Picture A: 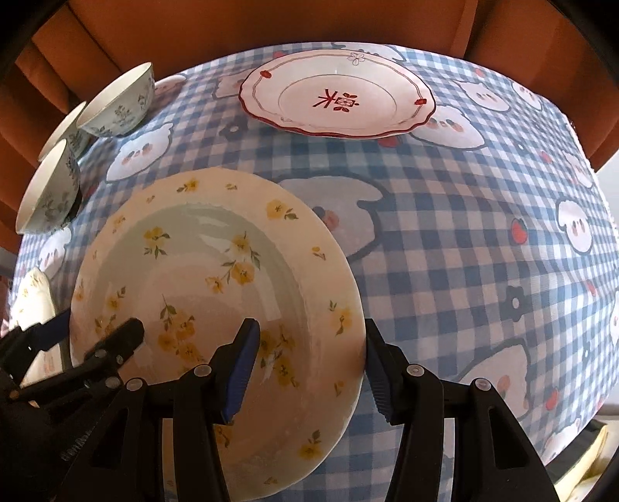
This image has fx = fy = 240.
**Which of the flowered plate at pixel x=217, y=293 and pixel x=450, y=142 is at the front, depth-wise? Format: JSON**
{"result": "flowered plate at pixel x=217, y=293"}

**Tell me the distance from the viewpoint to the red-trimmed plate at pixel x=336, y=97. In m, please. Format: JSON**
{"result_m": 0.192}

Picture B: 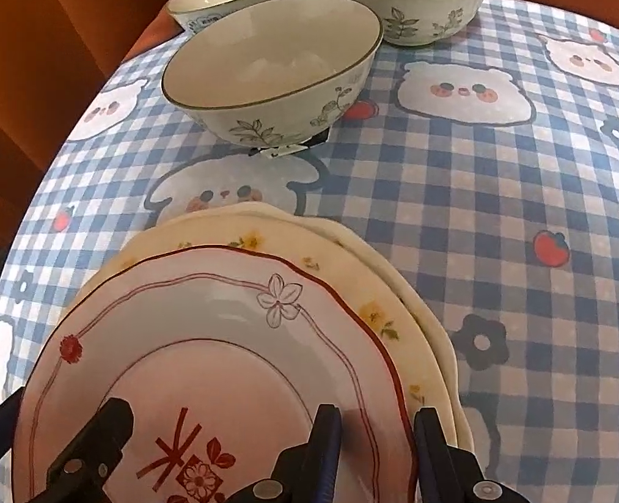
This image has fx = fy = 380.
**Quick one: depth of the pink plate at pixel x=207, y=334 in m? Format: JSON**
{"result_m": 0.147}

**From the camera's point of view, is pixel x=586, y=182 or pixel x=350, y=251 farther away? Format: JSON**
{"result": "pixel x=586, y=182"}

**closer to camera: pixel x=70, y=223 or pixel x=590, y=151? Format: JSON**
{"result": "pixel x=590, y=151"}

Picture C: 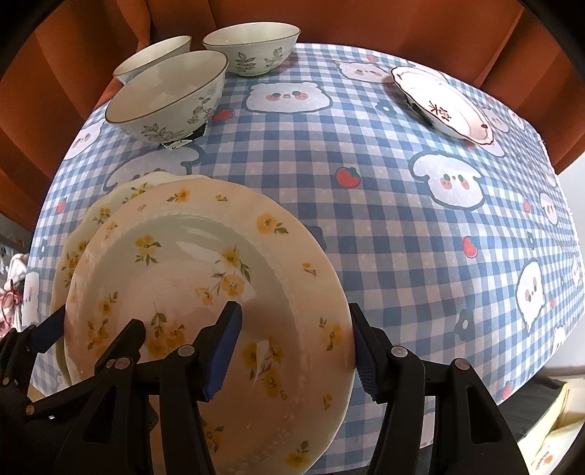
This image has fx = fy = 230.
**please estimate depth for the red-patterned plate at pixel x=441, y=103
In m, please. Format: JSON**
{"result_m": 0.241}

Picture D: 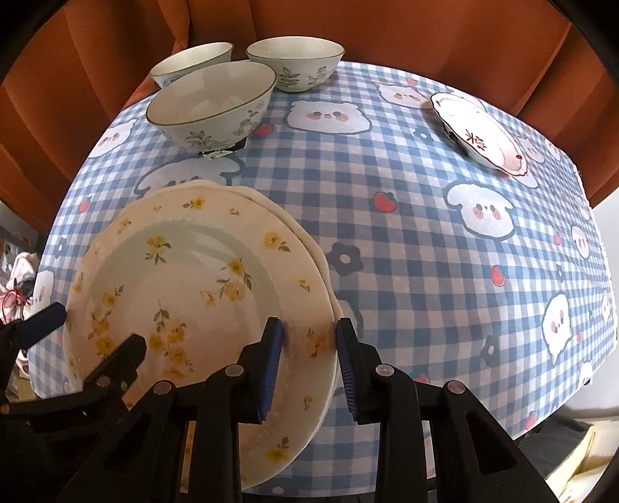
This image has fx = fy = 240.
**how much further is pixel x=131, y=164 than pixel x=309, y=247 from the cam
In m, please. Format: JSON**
{"result_m": 0.072}

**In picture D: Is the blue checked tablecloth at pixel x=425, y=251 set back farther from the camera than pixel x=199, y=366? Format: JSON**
{"result": true}

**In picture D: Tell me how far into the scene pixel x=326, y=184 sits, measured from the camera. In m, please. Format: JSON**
{"result_m": 0.208}

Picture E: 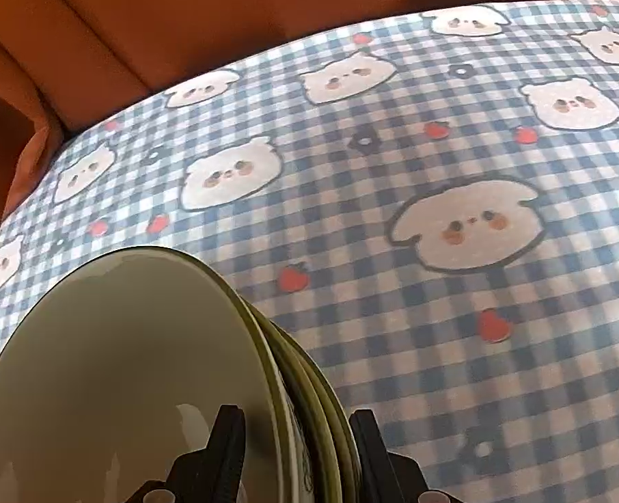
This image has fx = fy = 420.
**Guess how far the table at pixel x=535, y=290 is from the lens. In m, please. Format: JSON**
{"result_m": 0.248}

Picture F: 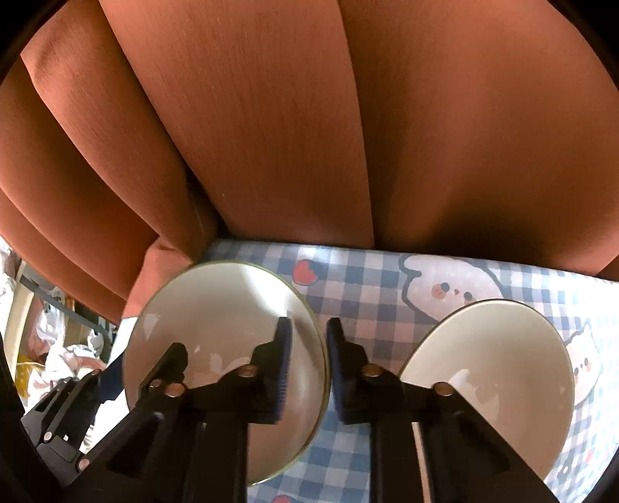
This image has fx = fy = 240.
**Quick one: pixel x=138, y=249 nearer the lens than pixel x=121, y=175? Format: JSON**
{"result": false}

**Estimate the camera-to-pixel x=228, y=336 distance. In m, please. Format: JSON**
{"result_m": 0.148}

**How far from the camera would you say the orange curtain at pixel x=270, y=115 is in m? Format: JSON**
{"result_m": 0.091}

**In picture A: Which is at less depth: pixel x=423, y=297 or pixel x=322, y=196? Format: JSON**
{"result": "pixel x=423, y=297"}

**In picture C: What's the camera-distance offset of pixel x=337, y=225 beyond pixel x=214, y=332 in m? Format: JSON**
{"result_m": 0.085}

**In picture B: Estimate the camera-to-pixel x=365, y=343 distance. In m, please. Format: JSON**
{"result_m": 0.117}

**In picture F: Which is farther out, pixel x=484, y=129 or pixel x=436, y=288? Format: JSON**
{"result": "pixel x=436, y=288"}

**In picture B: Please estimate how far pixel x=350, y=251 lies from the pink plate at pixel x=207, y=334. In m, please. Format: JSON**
{"result_m": 0.067}

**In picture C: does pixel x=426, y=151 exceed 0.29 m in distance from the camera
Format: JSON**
{"result": false}

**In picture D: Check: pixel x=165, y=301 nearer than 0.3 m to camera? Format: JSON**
{"result": true}

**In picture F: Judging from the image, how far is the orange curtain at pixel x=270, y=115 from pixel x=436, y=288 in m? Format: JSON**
{"result_m": 0.170}

